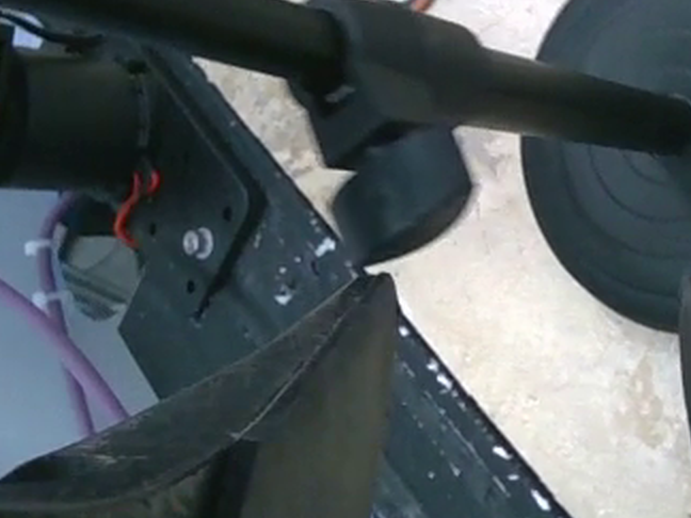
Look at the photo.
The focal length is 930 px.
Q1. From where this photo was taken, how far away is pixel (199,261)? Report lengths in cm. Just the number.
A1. 42.1

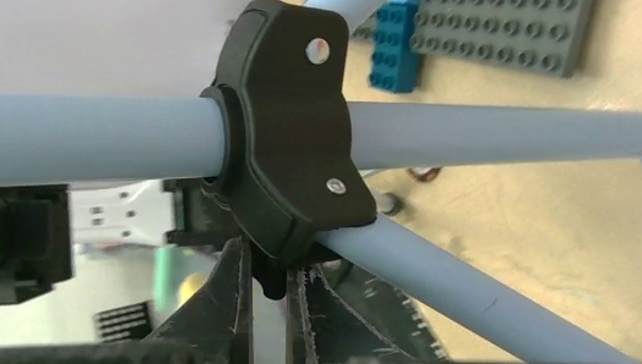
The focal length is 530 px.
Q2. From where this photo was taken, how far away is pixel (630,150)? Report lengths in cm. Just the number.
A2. 21.2

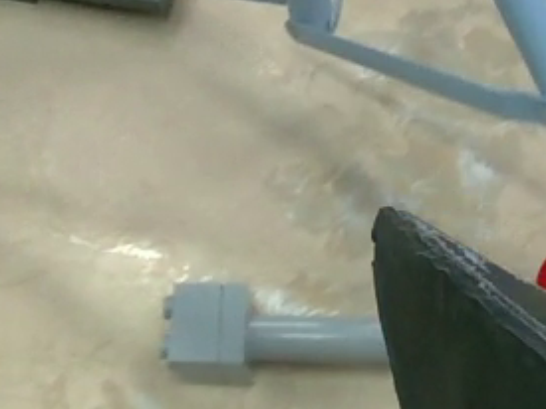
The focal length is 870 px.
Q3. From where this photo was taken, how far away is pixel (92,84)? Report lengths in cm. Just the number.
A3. 42.6

